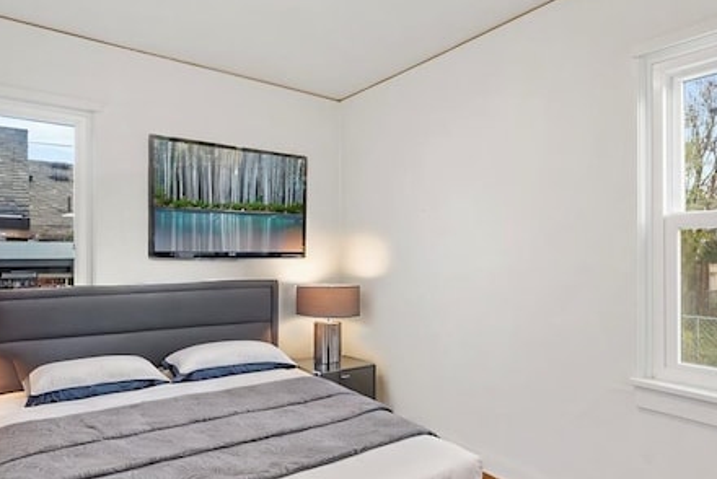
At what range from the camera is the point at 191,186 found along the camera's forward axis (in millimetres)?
3599

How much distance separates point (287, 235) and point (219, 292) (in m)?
0.74

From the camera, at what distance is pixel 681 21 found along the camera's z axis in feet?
6.83

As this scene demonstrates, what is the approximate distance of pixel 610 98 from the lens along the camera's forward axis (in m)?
2.35

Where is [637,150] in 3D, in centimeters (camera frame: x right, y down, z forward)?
(131, -41, 223)

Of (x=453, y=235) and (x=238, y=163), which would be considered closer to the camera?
(x=453, y=235)

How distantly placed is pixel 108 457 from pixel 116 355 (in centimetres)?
132

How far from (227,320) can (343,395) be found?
1.31 meters

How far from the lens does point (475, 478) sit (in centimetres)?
187

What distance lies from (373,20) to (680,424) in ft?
8.56

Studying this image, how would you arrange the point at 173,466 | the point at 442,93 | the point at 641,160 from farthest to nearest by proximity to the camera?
1. the point at 442,93
2. the point at 641,160
3. the point at 173,466

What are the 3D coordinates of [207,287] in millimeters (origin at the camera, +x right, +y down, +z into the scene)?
(-1049, 341, 3528)

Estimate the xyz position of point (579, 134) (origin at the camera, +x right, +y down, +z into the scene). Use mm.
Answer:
(1139, -540, 2478)

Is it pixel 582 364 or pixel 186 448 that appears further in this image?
pixel 582 364

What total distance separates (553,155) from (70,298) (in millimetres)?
2924

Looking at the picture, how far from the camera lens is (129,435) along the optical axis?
2075 mm

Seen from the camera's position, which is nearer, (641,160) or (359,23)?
(641,160)

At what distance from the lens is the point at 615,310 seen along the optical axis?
230cm

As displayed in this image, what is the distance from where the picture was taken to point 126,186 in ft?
11.1

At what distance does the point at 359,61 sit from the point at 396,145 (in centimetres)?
66

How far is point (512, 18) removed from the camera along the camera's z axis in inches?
112

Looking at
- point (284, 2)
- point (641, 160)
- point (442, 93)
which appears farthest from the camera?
point (442, 93)

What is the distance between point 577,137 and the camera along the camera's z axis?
249 cm
